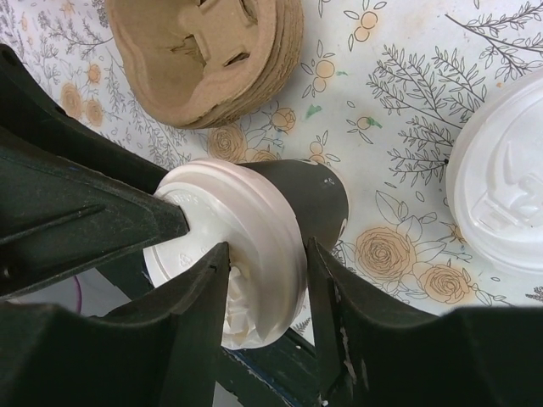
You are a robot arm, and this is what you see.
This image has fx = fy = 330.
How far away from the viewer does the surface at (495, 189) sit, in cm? That's 14.6 centimetres.
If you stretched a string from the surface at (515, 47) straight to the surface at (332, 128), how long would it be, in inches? About 4.0 inches apart.
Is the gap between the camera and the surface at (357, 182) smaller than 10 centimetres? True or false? false
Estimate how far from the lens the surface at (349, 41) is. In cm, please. About 20.1 centimetres from the camera.
